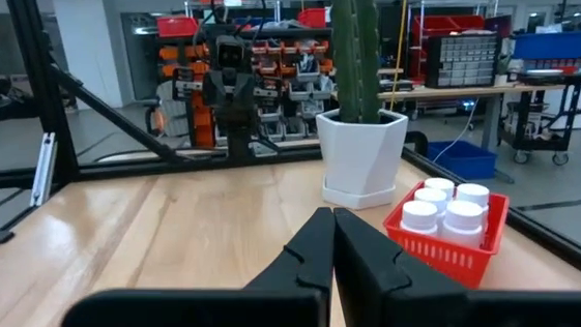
Determine whether the spot at pixel 187,169 is positioned farther from the camera than the spot at pixel 158,270. Yes or no?
Yes

camera to the spot at pixel 522,100 distance pls
2.89 m

Camera-to-spot at pixel 556,93 range?
2.96 m

camera to the spot at pixel 493,67 distance pls
2.52 m

Depth order question: does the spot at pixel 425,121 come after the spot at pixel 440,55 going away from the camera? Yes or no?
Yes

